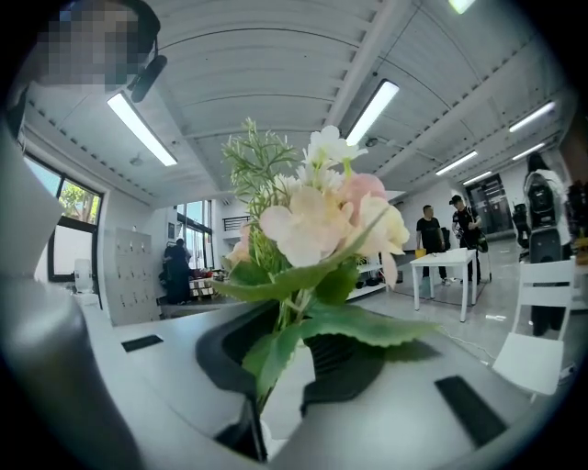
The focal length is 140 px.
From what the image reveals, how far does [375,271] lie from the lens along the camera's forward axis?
2.925 metres

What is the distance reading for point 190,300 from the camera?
2614mm

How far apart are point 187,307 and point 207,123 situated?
10.847 ft

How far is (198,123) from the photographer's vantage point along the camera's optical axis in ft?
4.177

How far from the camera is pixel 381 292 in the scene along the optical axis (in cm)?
253.7

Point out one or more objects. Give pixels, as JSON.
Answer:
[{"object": "pale green sprig", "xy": [258, 163]}]

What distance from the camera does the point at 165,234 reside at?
3.048 meters

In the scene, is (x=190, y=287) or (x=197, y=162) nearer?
(x=197, y=162)

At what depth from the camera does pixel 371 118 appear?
1220 mm

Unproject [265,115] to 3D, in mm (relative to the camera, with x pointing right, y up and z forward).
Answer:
(-371, 1496, 1441)

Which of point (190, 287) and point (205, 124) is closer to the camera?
point (205, 124)

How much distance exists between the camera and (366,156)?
8.394 ft

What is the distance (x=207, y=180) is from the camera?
8.562 ft

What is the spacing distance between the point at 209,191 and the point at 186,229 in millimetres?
3066

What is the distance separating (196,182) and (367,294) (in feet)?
14.431

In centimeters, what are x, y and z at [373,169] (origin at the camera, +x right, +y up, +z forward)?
(199.4, 160.2, 308.1)

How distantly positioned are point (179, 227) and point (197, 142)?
3939mm
